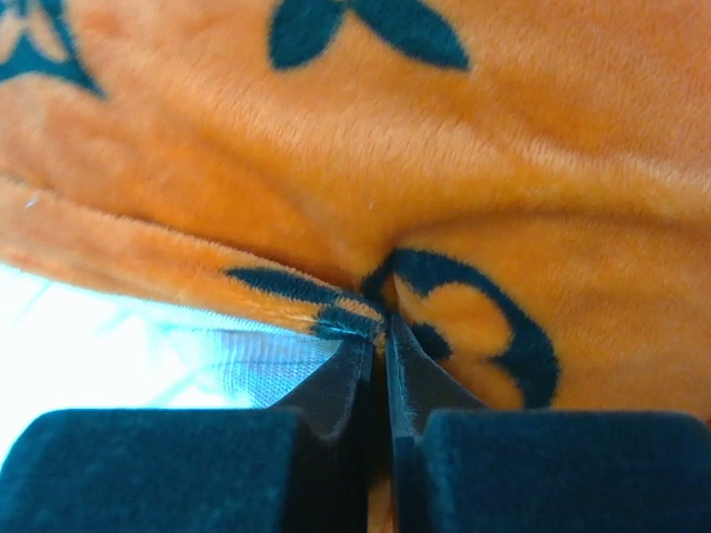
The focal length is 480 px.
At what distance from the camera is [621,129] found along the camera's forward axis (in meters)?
0.10

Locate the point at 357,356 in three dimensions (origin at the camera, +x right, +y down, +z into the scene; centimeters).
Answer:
(0.1, 2.0, 10.5)

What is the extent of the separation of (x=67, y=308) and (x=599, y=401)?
0.17 meters

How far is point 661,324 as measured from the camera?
0.11m

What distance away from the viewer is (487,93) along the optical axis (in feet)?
0.34

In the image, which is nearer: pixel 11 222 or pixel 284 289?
pixel 284 289

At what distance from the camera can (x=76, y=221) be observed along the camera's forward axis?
146 mm

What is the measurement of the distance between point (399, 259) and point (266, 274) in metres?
0.04

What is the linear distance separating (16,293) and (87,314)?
0.04 m

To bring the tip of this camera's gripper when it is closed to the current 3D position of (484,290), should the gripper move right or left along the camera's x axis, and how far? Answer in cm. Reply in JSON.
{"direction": "right", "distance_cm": 2.4}

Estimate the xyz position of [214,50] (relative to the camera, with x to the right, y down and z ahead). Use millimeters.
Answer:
(-34, -53, 120)

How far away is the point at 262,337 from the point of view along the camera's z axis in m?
0.13

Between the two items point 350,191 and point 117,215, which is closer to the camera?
point 350,191

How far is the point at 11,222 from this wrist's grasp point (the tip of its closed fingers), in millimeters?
122

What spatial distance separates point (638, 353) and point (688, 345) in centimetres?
1.1

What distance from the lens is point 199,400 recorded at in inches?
5.51

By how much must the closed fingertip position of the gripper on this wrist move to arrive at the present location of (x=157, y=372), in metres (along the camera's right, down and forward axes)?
(-0.068, 0.015, 0.000)

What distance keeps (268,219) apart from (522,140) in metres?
0.07

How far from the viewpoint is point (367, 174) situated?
10.9 cm

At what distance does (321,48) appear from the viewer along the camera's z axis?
111 millimetres

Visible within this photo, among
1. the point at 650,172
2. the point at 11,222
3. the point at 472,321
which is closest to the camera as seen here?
the point at 650,172

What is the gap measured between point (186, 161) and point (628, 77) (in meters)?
0.10

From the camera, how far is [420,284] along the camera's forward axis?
0.12 m

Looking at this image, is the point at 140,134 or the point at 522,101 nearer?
the point at 522,101

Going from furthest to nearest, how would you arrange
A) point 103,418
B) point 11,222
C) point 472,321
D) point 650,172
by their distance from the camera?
point 11,222 > point 472,321 > point 650,172 > point 103,418

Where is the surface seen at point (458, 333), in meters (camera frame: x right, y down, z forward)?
(0.026, 0.017, 0.121)
